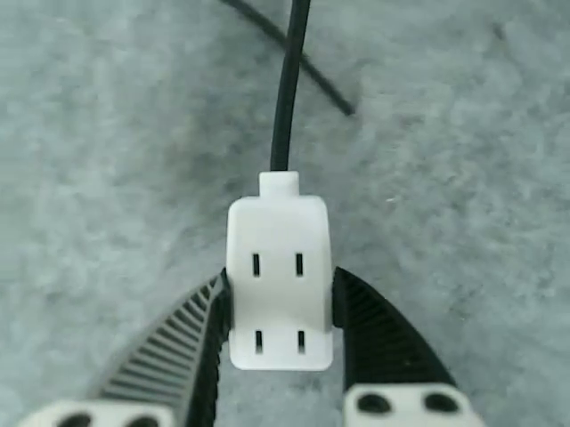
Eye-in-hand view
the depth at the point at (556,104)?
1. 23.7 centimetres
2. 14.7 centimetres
2.

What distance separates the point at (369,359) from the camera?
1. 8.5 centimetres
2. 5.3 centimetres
1.

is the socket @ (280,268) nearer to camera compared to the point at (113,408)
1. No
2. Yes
1.

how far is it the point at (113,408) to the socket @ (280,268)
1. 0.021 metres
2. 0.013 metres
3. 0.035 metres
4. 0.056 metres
4.

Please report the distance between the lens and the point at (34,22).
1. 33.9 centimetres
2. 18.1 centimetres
2.

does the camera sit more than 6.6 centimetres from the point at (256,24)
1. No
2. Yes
2.

